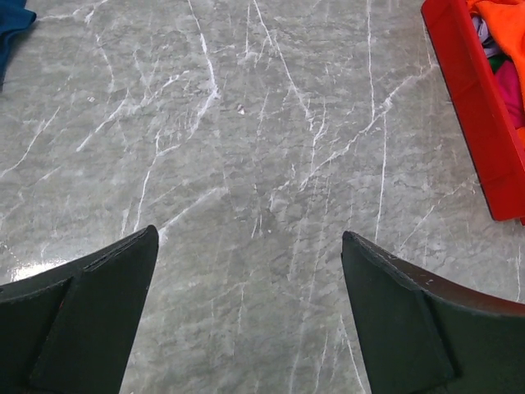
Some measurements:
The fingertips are 20.9cm off the table.
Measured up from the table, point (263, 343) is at 0.0cm.
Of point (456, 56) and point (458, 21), point (456, 56) is lower.
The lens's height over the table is 35.3cm.
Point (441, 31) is 2.8cm above the table.
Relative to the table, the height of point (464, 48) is 5.6cm.
